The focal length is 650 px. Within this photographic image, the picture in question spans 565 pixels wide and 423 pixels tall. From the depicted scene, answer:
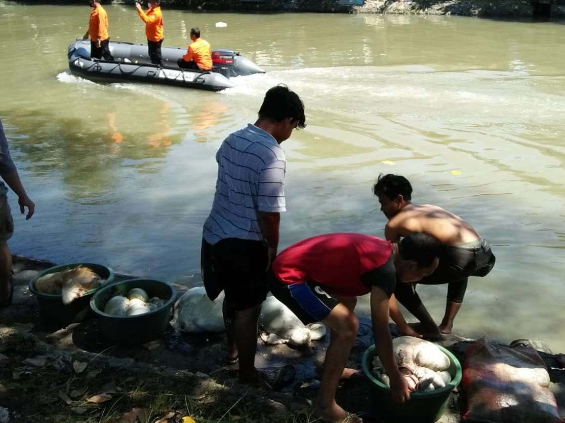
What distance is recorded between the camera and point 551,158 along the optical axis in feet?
28.3

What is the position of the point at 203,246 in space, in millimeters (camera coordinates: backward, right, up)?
(-3753, -445, -198)

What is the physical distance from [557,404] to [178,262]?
3.76 metres

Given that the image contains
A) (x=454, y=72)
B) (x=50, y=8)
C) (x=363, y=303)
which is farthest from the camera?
(x=50, y=8)

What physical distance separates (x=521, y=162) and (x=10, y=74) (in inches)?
520

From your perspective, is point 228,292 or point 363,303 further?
point 363,303

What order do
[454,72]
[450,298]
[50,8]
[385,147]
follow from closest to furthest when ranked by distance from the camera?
1. [450,298]
2. [385,147]
3. [454,72]
4. [50,8]

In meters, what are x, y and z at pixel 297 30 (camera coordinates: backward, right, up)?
(-23.80, 0.54, 6.59)

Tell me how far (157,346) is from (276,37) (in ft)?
63.4

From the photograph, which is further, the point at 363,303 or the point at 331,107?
the point at 331,107

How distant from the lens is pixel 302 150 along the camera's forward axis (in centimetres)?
967

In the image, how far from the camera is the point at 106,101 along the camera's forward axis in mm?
13620

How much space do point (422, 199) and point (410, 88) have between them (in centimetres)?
611

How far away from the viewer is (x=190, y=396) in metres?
3.42

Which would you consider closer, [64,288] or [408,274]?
[408,274]

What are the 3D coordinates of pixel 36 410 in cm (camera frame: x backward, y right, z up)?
(-332, -121, -99)

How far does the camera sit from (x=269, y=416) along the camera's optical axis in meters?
3.25

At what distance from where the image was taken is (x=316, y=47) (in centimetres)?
1990

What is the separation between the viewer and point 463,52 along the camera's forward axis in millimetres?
17572

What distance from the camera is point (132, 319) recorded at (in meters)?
4.18

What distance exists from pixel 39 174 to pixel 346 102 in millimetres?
5790

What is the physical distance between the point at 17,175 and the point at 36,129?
759 cm

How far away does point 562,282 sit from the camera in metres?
5.52
